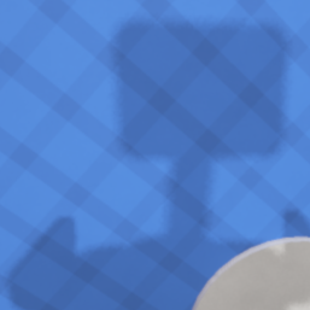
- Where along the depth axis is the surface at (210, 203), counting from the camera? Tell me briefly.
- The depth of the surface at (210, 203) is 8.3 inches.
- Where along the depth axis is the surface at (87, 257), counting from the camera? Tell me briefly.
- The depth of the surface at (87, 257) is 8.4 inches.
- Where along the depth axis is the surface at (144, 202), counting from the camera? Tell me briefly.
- The depth of the surface at (144, 202) is 8.2 inches.
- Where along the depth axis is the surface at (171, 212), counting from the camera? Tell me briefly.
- The depth of the surface at (171, 212) is 8.3 inches.
